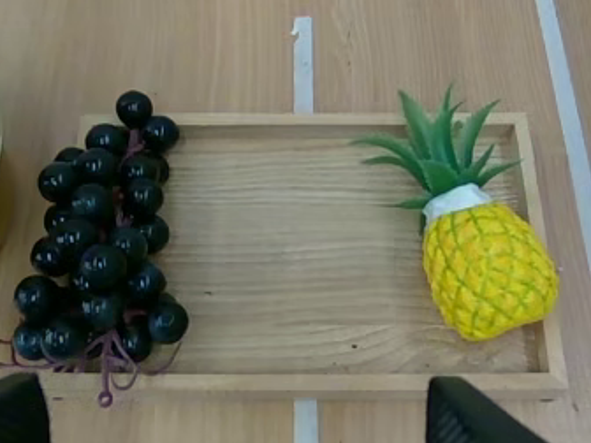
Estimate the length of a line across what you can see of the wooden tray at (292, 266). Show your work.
Real size ~ 15.8 cm
Opposite edges: (345, 116), (345, 396)
Size in the image = 396 - 116 = 280 px
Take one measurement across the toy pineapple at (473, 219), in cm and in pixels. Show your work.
Real size ~ 12.5 cm
Opposite edges: (412, 98), (526, 322)
Size in the image = sqrt((526 - 412)**2 + (322 - 98)**2) = 251 px
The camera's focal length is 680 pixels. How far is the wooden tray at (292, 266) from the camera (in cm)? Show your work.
Depth = focal length * real size / size in the image = 680 * 15.8 / 280 = 38.4 cm
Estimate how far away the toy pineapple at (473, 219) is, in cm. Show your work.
Depth = focal length * real size / size in the image = 680 * 12.5 / 251 = 33.9 cm
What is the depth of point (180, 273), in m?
0.374
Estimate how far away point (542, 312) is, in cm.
31.8
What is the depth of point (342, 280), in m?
0.372
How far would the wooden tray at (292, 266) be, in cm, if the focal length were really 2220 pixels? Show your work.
Depth = focal length * real size / size in the image = 2220 * 15.8 / 280 = 125.3 cm
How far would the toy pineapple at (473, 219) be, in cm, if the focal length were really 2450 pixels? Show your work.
Depth = focal length * real size / size in the image = 2450 * 12.5 / 251 = 122.0 cm
